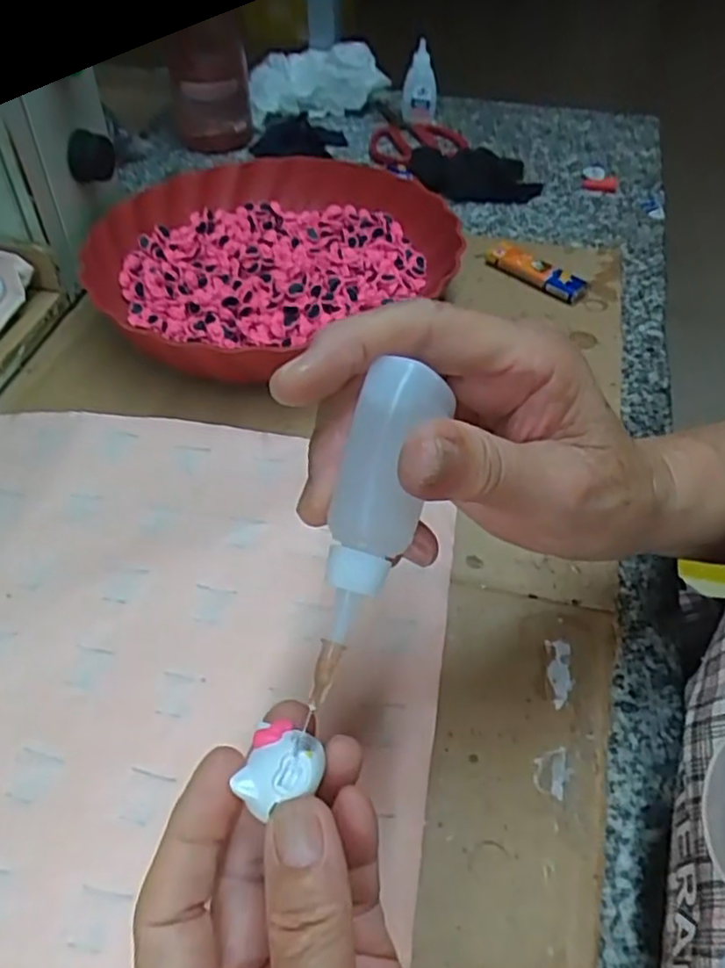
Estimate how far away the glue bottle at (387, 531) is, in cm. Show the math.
Endpoints: (425, 364), (309, 718)
Real size ≈ 9.9 cm
Size in the image = √((425 − 309)² + (718 − 364)²) = 373 px
Focal length ≈ 700 px
Depth = focal length × real size / size in the image = 700 × 9.9 / 373 = 18.6 cm
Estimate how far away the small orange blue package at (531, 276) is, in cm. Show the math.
Endpoints: (490, 250), (583, 296)
Real size ≈ 7.6 cm
Size in the image = √((583 − 490)² + (296 − 250)²) = 104 px
Depth = focal length × real size / size in the image = 700 × 7.6 / 104 = 51.2 cm
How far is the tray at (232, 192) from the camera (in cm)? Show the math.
Endpoints: (120, 328), (417, 182)
Real size ≈ 23.2 cm
Size in the image = √((417 − 120)² + (328 − 182)²) = 331 px
Depth = focal length × real size / size in the image = 700 × 23.2 / 331 = 49.1 cm
